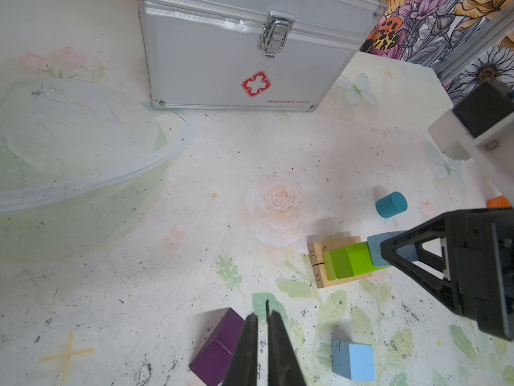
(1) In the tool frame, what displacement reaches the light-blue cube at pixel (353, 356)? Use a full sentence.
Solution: Using the gripper's own axes, the move from the fingertips to the light-blue cube at pixel (353, 356) is 9.0 cm right, 14.8 cm down and 7.5 cm forward.
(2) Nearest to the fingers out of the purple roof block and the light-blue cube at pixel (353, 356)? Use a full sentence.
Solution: Of the two candidates, the purple roof block and the light-blue cube at pixel (353, 356), the one nearest the TCP is the purple roof block.
